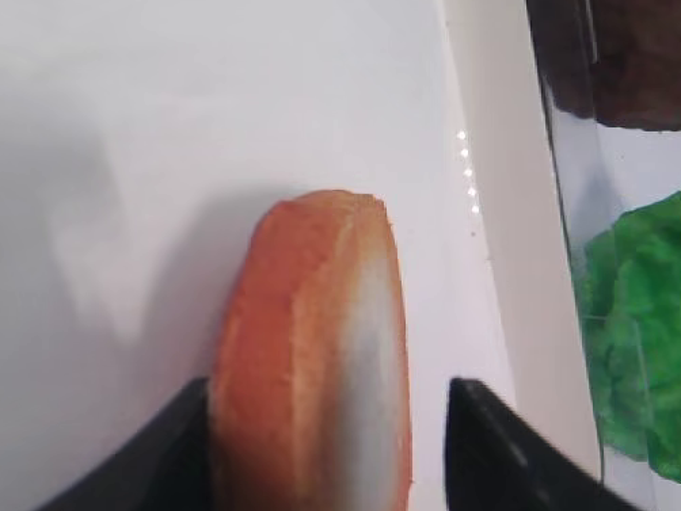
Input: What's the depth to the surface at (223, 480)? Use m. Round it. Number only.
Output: 0.10
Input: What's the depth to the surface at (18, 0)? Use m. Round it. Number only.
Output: 0.13
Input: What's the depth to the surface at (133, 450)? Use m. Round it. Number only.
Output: 0.09
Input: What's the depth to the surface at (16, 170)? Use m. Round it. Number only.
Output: 0.13
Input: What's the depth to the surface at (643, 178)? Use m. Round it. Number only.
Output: 0.30
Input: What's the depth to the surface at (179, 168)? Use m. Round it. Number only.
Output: 0.15
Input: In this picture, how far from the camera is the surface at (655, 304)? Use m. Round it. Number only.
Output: 0.24
